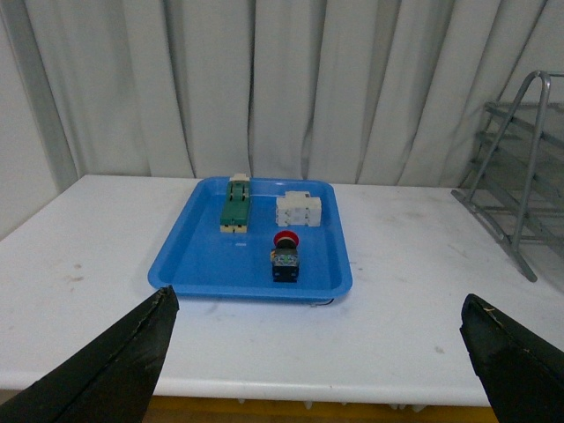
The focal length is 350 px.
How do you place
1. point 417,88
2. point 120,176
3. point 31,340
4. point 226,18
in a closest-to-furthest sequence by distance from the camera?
point 31,340, point 226,18, point 417,88, point 120,176

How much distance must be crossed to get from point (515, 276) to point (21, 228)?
802 mm

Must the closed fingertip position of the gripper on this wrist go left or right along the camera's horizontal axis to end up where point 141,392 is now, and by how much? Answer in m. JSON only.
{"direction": "left", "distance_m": 0.042}

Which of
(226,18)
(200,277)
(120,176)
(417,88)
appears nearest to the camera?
(200,277)

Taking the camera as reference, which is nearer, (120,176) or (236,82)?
(236,82)

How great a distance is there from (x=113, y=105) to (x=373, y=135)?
507 mm

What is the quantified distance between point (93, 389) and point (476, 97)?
0.755m

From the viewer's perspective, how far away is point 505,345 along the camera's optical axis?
0.081 m

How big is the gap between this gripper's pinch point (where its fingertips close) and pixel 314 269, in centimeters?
42.9

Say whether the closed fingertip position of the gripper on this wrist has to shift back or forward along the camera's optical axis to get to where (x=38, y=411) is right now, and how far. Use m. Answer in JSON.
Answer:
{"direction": "back", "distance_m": 0.043}

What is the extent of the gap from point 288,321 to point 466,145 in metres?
0.528

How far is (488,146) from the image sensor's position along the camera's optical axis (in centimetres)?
67.6

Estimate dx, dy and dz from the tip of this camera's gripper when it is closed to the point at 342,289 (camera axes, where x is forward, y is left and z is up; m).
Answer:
(0.342, -0.068, -0.070)

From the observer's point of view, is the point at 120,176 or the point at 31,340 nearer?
the point at 31,340

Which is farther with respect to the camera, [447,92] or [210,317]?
[447,92]

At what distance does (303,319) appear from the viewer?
0.440 m

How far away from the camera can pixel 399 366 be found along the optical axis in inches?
15.33

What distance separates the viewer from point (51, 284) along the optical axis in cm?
47.5

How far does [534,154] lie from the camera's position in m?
0.490

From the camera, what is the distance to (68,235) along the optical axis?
0.576m

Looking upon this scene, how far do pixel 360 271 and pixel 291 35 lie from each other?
0.411m

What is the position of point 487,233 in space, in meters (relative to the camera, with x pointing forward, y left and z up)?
(0.634, -0.374, -0.032)

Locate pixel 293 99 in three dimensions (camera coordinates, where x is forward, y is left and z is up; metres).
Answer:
(0.659, -0.021, 0.220)

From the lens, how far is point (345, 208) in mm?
697

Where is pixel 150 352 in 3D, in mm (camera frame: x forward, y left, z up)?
(84, 32, -33)

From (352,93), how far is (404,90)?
0.100 meters

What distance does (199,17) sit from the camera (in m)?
0.579
